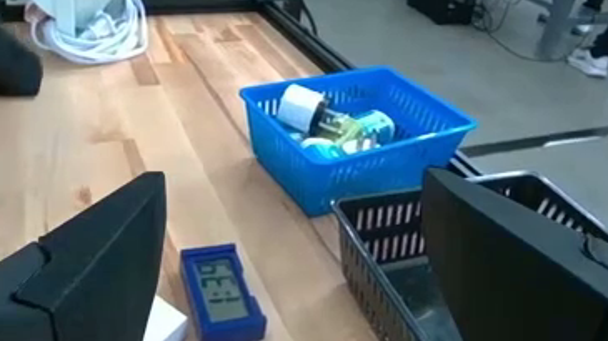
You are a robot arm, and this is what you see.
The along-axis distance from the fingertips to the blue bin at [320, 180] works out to 0.23 m.
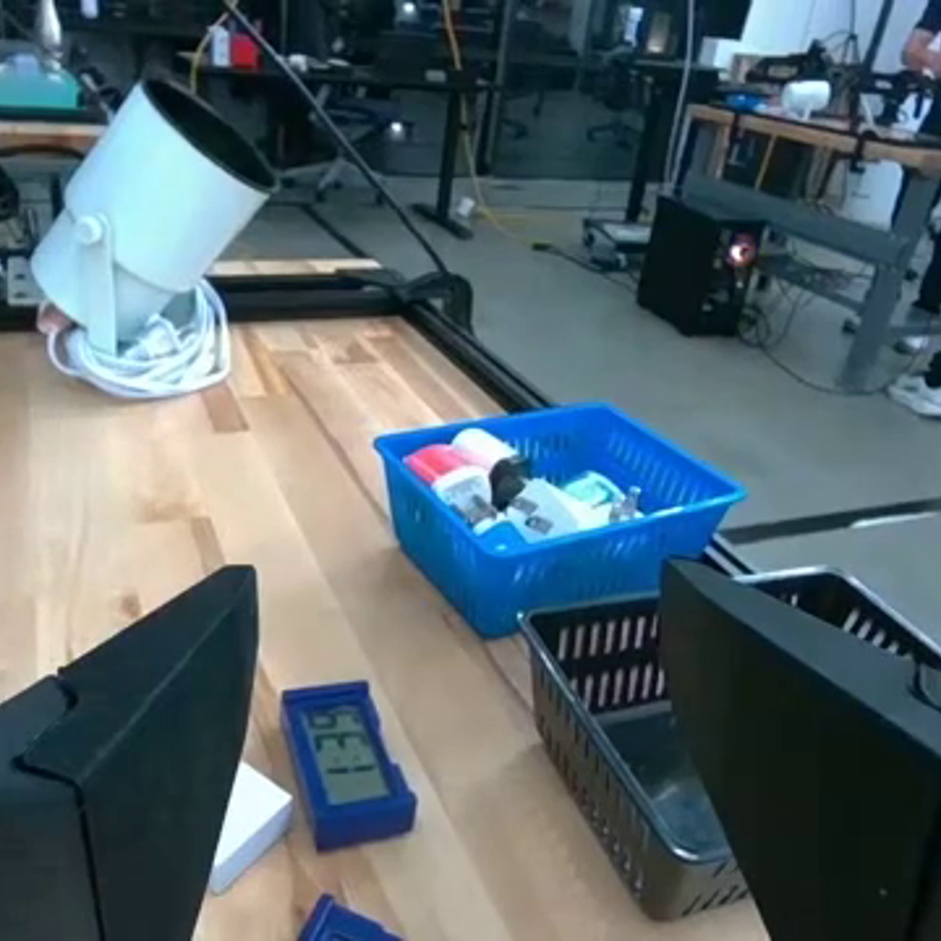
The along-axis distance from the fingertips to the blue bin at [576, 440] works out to 0.37 m.
